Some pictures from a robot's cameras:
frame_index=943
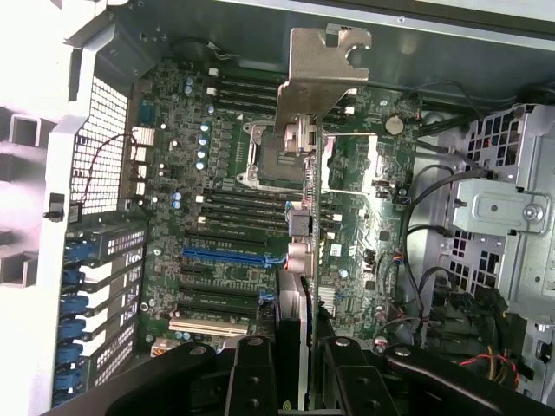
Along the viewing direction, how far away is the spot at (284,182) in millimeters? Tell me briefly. Estimated at 376 millimeters.
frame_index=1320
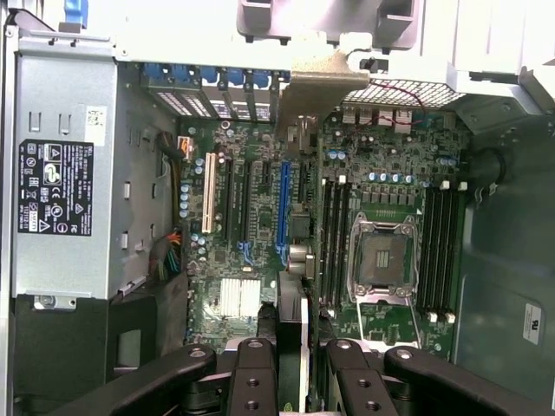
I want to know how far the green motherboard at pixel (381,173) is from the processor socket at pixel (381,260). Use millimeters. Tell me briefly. Best guess: 97 millimeters.
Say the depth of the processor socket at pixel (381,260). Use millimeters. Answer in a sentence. The camera is 384 millimeters from the processor socket at pixel (381,260).
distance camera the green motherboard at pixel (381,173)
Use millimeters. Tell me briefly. Maybe 381 millimeters.
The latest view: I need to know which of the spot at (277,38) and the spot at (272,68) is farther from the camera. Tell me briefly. That would be the spot at (277,38).
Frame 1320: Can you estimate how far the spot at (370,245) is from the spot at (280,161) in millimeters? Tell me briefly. approx 138 millimeters
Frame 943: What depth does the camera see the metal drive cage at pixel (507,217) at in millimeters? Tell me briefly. It's roughly 304 millimeters from the lens.
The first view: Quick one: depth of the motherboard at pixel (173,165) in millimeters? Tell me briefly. Maybe 363 millimeters.
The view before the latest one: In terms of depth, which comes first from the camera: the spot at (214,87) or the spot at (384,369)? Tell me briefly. Pretty sure it's the spot at (384,369).
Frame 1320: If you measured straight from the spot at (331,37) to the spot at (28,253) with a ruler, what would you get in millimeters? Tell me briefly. It comes to 361 millimeters.
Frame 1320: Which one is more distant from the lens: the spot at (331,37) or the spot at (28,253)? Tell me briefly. Looks like the spot at (331,37).
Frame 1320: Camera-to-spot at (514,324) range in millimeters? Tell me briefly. The spot at (514,324) sits about 299 millimeters away.
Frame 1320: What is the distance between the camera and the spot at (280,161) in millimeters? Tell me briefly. The camera is 379 millimeters from the spot at (280,161).
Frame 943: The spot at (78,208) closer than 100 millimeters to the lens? No
